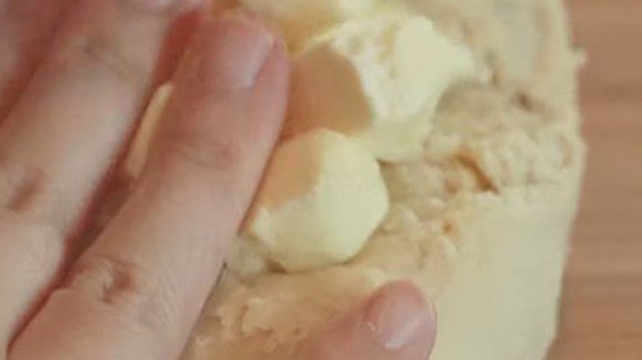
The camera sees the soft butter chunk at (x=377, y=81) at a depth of 31.4 cm.
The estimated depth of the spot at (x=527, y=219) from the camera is 32.8 cm.
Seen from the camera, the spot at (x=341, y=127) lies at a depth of 32.1 cm.
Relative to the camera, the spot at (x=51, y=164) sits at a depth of 32.4 cm.
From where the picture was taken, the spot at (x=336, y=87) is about 31.8 cm away.
